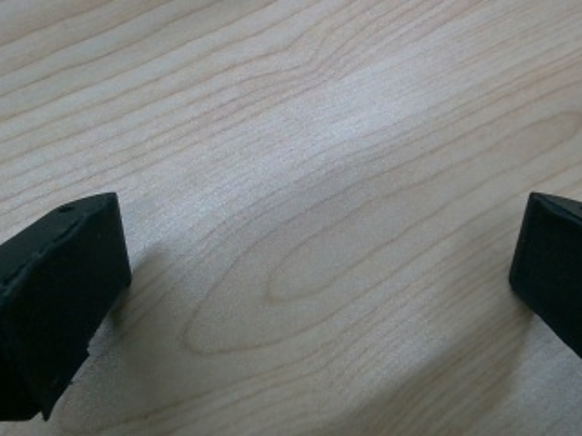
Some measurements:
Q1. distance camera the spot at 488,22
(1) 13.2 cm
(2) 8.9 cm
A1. 1

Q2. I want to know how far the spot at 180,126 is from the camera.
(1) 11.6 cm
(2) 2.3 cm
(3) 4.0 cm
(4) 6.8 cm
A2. 1

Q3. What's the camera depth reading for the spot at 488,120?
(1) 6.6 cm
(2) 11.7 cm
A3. 2

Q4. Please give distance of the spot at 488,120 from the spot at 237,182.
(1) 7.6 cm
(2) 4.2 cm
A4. 1

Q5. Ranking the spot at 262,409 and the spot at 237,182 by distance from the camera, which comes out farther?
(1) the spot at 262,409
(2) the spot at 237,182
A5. 2

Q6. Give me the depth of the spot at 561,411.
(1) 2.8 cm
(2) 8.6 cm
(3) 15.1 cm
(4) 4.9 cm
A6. 2

